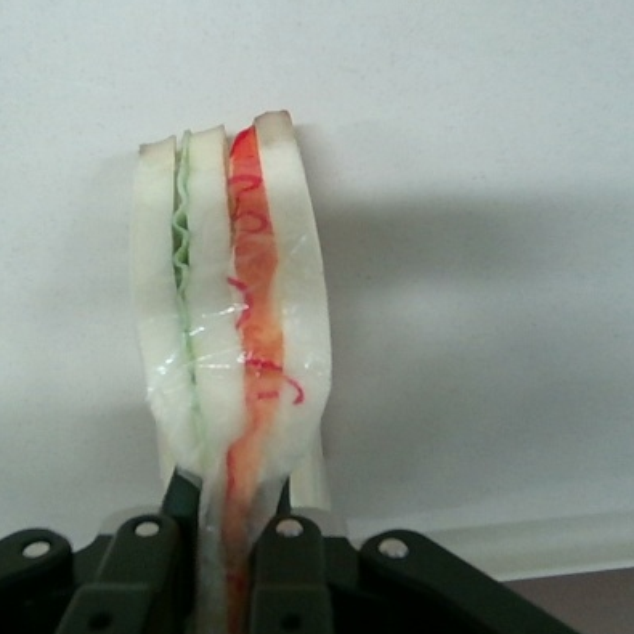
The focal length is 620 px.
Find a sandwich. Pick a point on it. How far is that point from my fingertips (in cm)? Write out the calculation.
Where the fingertips would meet: pixel (237, 480), depth ~ 16.3 cm
Sandwich: pixel (233, 307), depth ~ 14.4 cm
Ahead = object depth - fingertip depth = 14.4 - 16.3 = -1.9 cm
Right of the fingertips ~ 0.1 cm
Down from the fingertips ~ -4.6 cm
Total distance = sqrt(ahead**2 + right**2 + down**2) = sqrt((-1.9)**2 + 0.1**2 + (-4.6)**2) = 5.0 cm
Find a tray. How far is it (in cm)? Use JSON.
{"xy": [535, 129], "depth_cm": 20.8}
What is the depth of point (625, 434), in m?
0.24
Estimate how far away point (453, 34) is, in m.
0.20
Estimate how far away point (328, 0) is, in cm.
19.6
